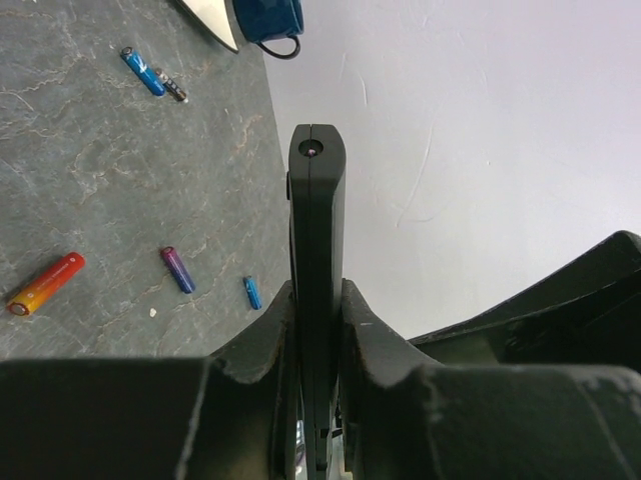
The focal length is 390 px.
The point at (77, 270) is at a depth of 0.210 meters.
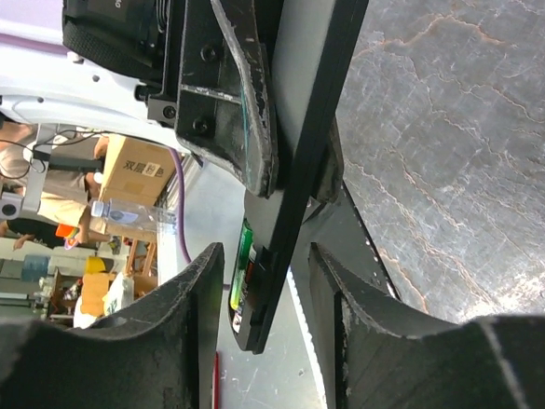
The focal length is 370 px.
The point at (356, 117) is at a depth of 0.403 meters.
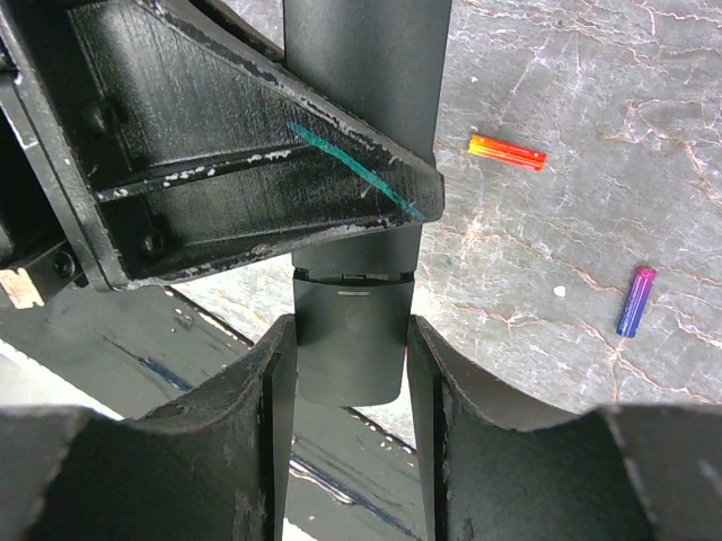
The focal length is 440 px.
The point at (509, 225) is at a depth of 0.264 meters.
